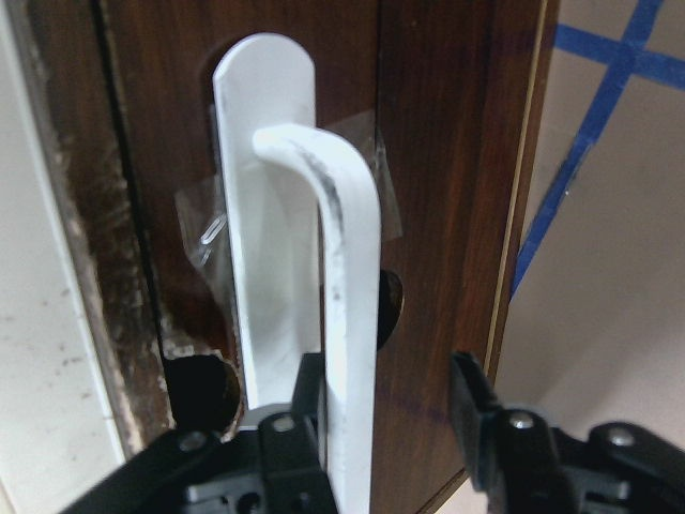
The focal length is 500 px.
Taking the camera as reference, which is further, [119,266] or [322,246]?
[322,246]

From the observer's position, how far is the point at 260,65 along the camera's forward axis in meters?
0.117

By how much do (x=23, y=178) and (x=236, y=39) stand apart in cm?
5.4

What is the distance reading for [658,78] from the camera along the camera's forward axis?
19.7 cm

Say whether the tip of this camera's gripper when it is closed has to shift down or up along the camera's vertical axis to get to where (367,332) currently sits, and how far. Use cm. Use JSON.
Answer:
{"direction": "up", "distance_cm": 1.9}

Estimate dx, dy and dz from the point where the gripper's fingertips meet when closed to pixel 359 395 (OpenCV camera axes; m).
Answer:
(-0.009, -0.001, -0.024)

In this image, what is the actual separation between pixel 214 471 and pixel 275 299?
0.053m

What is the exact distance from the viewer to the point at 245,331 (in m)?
0.141

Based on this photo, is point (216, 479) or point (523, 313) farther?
point (523, 313)

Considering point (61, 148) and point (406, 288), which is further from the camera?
point (406, 288)

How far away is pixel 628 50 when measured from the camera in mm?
201

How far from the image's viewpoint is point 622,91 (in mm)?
207

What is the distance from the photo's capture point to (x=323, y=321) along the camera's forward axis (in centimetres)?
16.2

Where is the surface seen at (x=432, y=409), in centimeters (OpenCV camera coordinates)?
(4.3, 8.0, 26.0)

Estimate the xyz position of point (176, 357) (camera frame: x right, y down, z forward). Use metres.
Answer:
(-0.047, 0.027, 0.133)

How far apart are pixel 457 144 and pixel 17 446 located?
168mm

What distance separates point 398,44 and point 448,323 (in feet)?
0.440

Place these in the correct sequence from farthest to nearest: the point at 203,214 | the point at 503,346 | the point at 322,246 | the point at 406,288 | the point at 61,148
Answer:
the point at 503,346
the point at 406,288
the point at 322,246
the point at 203,214
the point at 61,148

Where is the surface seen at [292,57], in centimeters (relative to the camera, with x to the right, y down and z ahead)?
(-1.4, -4.9, 12.3)

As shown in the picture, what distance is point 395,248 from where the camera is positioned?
0.619ft

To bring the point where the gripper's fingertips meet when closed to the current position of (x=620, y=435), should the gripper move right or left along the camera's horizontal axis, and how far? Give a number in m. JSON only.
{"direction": "right", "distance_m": 0.043}

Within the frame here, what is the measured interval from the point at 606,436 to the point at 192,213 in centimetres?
10.4

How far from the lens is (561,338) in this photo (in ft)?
0.868

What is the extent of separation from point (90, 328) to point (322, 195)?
6.3 centimetres

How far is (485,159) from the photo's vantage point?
213mm

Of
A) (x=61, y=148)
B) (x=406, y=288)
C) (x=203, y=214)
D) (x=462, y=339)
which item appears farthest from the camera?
(x=462, y=339)

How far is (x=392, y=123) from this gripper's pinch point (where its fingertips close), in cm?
8.2
